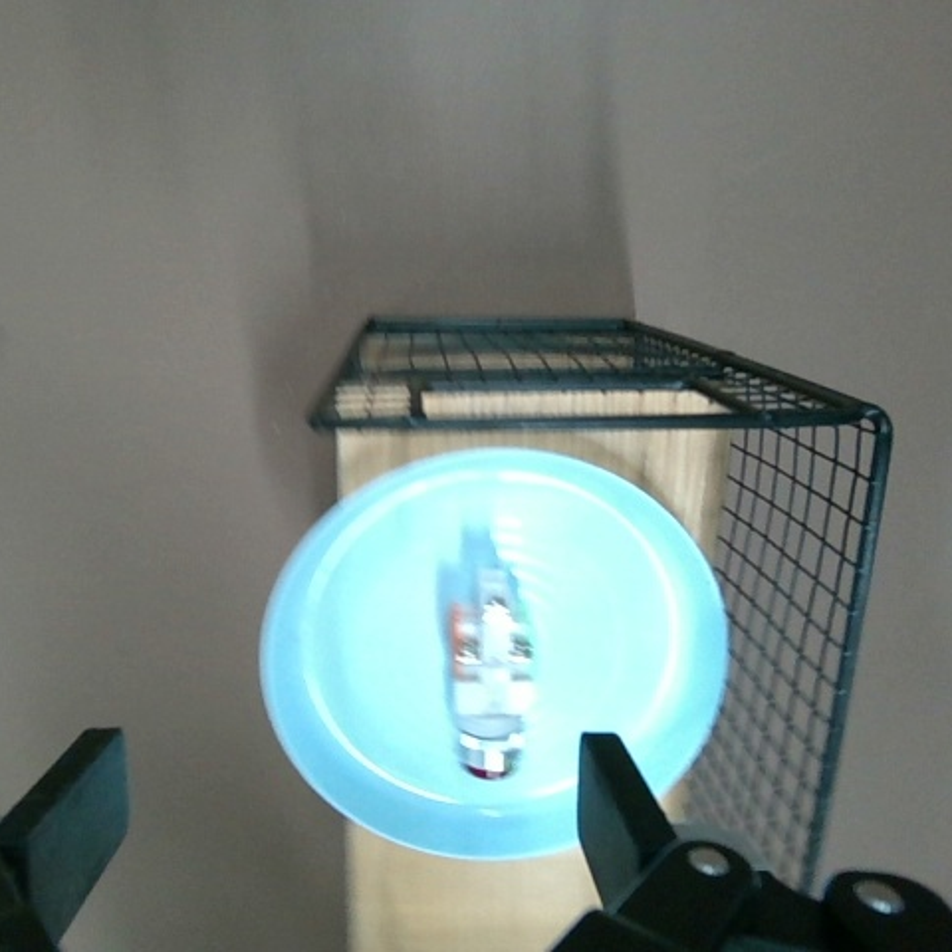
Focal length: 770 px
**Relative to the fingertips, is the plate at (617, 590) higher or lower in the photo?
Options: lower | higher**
higher

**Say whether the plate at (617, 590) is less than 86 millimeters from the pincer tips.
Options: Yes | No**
No

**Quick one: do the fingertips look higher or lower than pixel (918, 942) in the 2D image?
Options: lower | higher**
higher

